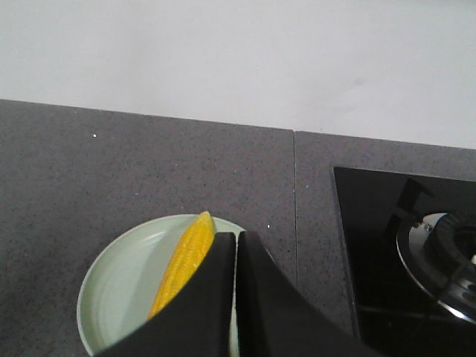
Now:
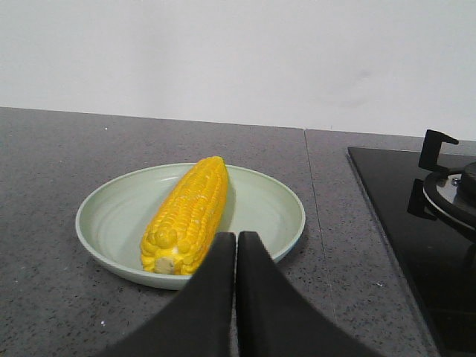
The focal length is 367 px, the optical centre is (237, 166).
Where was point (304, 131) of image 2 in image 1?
[293, 134]
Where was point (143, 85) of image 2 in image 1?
[129, 83]
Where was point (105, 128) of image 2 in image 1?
[94, 134]
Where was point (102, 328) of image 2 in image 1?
out of view
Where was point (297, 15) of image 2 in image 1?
[291, 21]
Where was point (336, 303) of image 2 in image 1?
out of view
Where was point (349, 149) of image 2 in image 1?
[335, 169]
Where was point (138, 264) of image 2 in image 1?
hidden
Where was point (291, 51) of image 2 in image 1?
[284, 57]
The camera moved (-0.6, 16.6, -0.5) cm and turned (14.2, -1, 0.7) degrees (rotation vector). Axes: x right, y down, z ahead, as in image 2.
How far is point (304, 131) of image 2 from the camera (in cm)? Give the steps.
Same point in image 1: (293, 134)
Lens distortion: small
Corrected for the turn = (293, 134) rotated by (-14.2, 1, -0.7) degrees = (300, 225)
Shift in y = 225 - 131 = 94 px
Pixels from centre = 225 - 166 = 59 px
Depth = (focal length * move down - pixels from centre * move ahead) / shift = (367 * 16.6 - 59 * (-0.5)) / 94 = (6092.2 - (-29.5)) / 94 = 6121.7 / 94 = 65.1 cm
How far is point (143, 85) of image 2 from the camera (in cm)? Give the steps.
Same point in image 1: (129, 83)
Lens distortion: small
Corrected for the turn = (129, 83) rotated by (-14.2, 1, -0.7) degrees = (138, 177)
Shift in y = 177 - 85 = 92 px
Pixels from centre = 177 - 166 = 11 px
Depth = (focal length * move down - pixels from centre * move ahead) / shift = (367 * 16.6 - 11 * (-0.5)) / 92 = (6092.2 - (-5.5)) / 92 = 6097.7 / 92 = 66.3 cm
